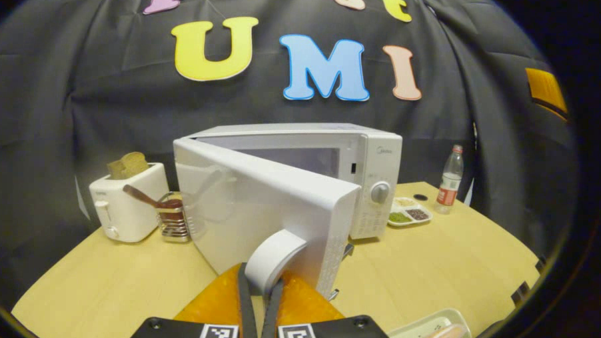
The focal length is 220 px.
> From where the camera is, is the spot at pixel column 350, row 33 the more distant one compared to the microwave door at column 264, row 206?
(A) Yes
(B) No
A
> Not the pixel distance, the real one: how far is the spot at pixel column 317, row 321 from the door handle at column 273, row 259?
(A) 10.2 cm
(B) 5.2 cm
B
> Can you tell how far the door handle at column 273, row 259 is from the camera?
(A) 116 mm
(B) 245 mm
A
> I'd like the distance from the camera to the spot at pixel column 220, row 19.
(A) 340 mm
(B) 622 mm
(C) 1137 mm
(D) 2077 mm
B
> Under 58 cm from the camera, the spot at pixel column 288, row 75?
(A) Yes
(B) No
B
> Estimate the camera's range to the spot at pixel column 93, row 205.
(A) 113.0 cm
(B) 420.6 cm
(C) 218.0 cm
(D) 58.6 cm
D
